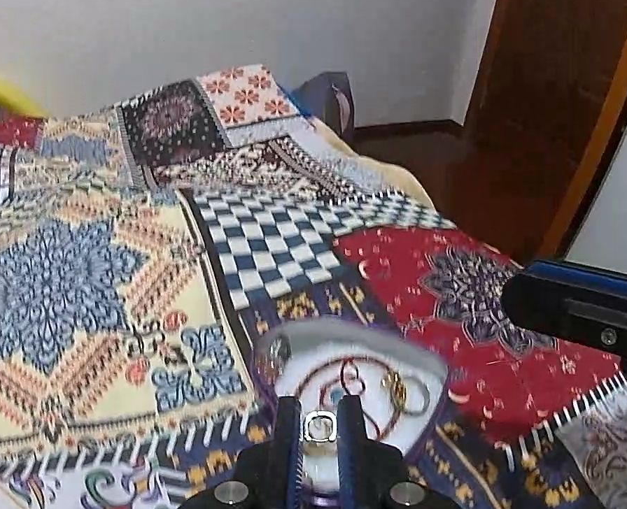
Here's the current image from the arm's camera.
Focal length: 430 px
Q: please estimate depth for pixel <279, 454>
Give it in m.
A: Approximately 0.09 m
Q: What is the Euclidean distance between pixel <175, 440> and pixel <172, 173> in m?
A: Approximately 0.41 m
Q: Which is more close to camera, pixel <175, 440> or pixel <381, 486>?
A: Pixel <381, 486>
Q: From the camera, how far is pixel <172, 173> in m?
A: Approximately 0.53 m
Q: Which is further into the scene, pixel <569, 490> or pixel <120, 82>?
A: Pixel <120, 82>
Q: depth of pixel <187, 414>
Give it in m.
A: Approximately 0.21 m
